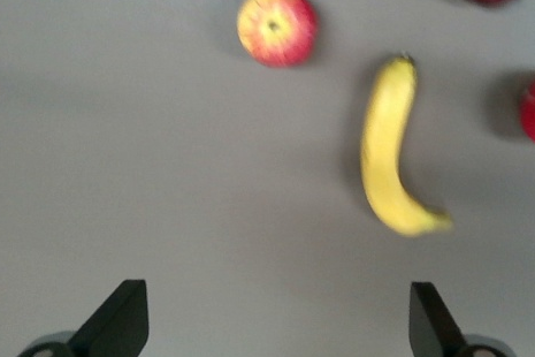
Q: What's the hand-relative offset to the banana at 391,150 in centimetres? Format: JSON Count left and down and forward as positive.
A: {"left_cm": -9.3, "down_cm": -2.4, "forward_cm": 27.6}
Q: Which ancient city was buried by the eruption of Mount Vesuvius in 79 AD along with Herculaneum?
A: The Roman city of Pompeii was buried by that eruption.
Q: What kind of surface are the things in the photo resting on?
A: They are resting on a plain, smooth grey surface.
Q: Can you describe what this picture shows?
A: A yellow banana and a red and yellow apple lie on a grey surface, with other red objects partly in view at the edges and two black gripper fingers at the bottom.
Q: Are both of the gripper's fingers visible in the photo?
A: Yes, both are visible.
